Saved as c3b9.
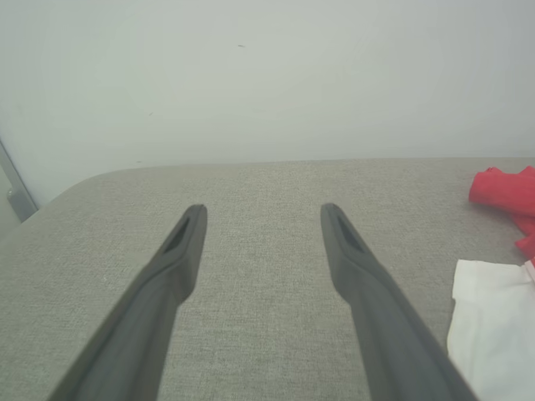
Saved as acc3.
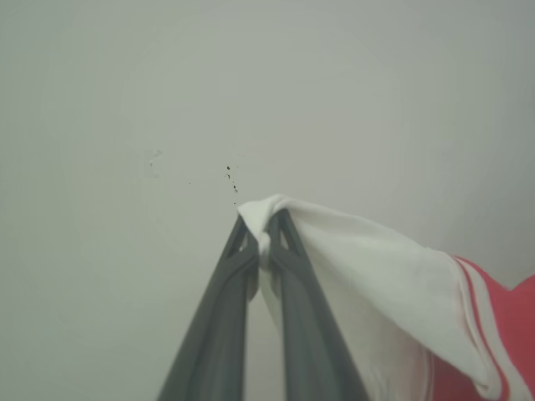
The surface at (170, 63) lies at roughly 36 centimeters from the camera.
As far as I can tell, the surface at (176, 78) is 37 centimeters from the camera.
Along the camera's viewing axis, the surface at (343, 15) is 40 centimeters out.
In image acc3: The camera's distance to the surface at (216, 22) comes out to 37 centimeters.
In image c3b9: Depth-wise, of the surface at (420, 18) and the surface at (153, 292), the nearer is the surface at (153, 292).
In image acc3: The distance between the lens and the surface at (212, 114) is 37 centimeters.
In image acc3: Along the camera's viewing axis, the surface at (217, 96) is 37 centimeters out.
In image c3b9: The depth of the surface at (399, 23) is 48 centimeters.
